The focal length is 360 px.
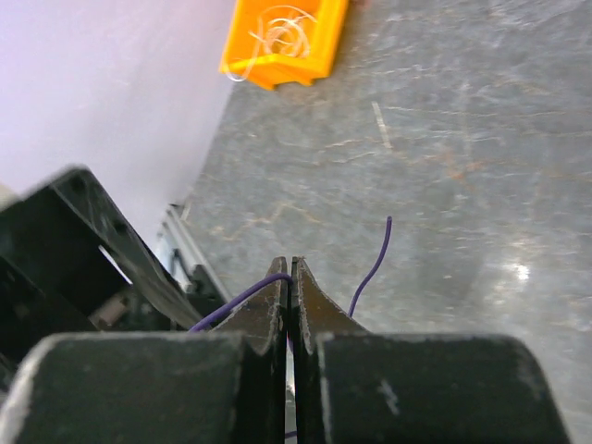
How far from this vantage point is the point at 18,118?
57.5 cm

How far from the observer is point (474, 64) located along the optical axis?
1.040ft

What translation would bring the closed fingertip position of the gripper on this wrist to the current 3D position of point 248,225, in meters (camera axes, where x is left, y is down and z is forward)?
(0.067, -0.014, 0.398)

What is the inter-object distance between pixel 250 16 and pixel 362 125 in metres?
0.267

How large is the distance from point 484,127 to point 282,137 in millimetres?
281

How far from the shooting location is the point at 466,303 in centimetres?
29.0

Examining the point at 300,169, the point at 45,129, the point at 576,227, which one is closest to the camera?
the point at 576,227

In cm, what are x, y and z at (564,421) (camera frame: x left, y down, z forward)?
(-17.5, 12.9, 23.2)

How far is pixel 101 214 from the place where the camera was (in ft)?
0.679

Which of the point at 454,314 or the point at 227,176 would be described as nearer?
the point at 454,314

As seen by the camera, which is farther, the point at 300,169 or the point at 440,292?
the point at 300,169

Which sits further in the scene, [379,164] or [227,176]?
[227,176]

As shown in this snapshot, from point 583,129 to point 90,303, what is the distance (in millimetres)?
354

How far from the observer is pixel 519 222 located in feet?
0.888

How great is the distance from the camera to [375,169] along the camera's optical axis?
1.253 feet

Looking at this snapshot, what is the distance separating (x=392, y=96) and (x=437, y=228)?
0.499ft

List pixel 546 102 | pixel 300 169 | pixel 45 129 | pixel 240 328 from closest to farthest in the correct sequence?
pixel 240 328
pixel 546 102
pixel 300 169
pixel 45 129

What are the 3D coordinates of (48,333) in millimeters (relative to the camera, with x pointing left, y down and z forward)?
(142, 64, 206)

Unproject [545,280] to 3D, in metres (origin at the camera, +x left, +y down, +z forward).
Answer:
(-0.177, 0.041, 0.252)

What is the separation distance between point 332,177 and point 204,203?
32.0 centimetres

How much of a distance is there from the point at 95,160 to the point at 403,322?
0.612 m

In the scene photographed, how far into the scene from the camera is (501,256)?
0.906 feet

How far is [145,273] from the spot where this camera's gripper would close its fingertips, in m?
0.097

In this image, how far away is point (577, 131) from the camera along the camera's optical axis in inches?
9.93

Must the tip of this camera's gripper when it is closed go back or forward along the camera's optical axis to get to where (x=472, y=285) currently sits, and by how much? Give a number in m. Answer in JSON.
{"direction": "forward", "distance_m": 0.140}

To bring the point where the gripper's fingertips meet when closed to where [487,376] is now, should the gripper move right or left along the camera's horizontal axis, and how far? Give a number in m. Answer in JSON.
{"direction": "right", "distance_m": 0.019}

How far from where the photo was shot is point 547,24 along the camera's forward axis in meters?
0.278
